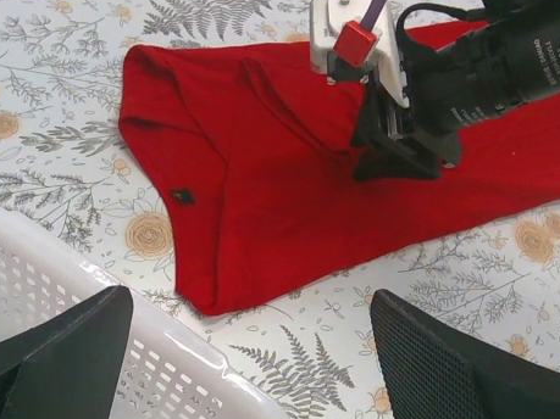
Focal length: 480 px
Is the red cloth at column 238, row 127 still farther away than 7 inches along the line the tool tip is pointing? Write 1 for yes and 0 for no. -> 1
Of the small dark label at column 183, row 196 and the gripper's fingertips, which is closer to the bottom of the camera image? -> the gripper's fingertips
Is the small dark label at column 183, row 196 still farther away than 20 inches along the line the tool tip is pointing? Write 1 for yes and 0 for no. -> 0
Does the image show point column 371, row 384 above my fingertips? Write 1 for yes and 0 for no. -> 0
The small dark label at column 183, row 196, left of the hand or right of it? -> left
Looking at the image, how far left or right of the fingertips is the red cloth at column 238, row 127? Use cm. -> 1.2 centimetres to the left
